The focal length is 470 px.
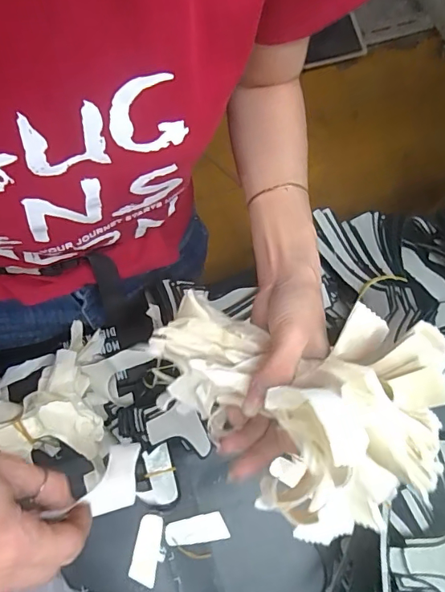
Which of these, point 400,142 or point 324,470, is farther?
point 400,142

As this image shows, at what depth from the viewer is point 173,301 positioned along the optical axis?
0.54 metres

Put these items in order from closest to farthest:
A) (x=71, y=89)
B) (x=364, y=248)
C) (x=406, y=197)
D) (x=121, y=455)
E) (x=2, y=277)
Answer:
1. (x=71, y=89)
2. (x=2, y=277)
3. (x=121, y=455)
4. (x=364, y=248)
5. (x=406, y=197)

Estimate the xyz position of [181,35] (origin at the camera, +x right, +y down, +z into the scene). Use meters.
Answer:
(-0.021, -0.132, 0.238)

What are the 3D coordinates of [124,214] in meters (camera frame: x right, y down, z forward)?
(-0.073, -0.060, 0.347)

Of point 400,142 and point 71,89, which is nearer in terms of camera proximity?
point 71,89

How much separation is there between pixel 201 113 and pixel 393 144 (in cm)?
147.4

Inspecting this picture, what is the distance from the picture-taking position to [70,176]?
281 millimetres

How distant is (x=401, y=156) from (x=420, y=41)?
475mm

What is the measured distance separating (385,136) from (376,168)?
128mm

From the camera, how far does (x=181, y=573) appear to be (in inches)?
20.14

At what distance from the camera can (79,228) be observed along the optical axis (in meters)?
0.33

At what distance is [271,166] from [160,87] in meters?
0.15

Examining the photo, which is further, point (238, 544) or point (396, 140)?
point (396, 140)

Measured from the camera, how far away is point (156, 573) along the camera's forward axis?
508 mm

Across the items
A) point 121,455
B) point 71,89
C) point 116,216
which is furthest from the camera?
point 121,455

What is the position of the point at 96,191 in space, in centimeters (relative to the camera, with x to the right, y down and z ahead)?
(-8.1, -6.8, 30.2)

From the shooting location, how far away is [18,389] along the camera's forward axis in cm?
54.5

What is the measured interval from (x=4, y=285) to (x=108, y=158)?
0.23 m

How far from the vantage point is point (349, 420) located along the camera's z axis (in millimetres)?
236

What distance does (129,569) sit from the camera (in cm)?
50.5

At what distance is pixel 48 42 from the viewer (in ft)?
0.69

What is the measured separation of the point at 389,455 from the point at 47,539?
0.610 ft
